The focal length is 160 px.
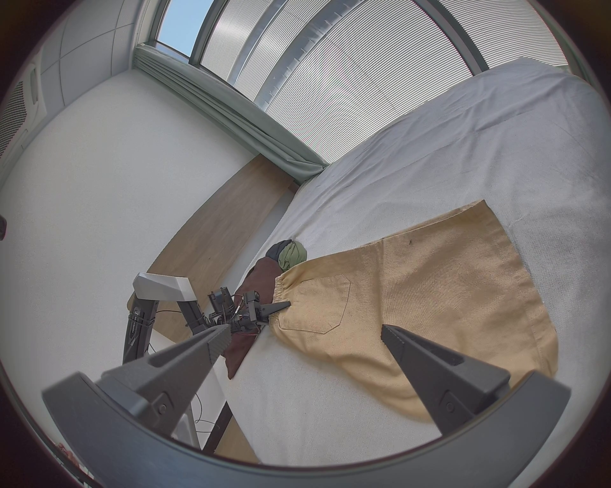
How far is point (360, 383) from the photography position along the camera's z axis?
0.576 feet

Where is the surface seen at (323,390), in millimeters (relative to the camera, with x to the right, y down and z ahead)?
(30, 226, 203)

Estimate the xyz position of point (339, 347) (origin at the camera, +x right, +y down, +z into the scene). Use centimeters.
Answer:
(5.0, 14.6, 21.0)

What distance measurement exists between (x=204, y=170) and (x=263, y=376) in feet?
4.25

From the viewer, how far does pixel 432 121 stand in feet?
1.41

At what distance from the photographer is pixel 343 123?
3.259 feet

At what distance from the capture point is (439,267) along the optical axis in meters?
0.19

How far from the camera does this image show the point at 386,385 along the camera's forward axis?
13.9cm

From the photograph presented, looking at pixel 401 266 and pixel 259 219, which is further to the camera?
pixel 259 219

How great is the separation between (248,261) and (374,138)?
1.10 m

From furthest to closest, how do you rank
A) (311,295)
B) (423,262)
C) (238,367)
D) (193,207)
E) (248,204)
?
(248,204), (193,207), (238,367), (311,295), (423,262)

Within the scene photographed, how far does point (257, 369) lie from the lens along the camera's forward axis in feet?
1.13

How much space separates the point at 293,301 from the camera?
1.174 feet

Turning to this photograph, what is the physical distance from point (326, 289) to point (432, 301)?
20.1 cm

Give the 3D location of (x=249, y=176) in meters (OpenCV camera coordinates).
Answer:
(-0.431, -0.535, 1.204)

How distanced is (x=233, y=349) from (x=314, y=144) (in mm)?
1376

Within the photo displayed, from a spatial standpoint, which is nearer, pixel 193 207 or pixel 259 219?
pixel 193 207

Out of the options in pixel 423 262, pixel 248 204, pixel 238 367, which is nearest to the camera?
pixel 423 262

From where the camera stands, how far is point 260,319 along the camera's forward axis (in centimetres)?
36.8

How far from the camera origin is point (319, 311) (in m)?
0.29

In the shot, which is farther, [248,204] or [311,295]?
[248,204]

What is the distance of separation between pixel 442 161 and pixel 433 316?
35.8 cm

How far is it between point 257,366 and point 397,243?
0.43 m
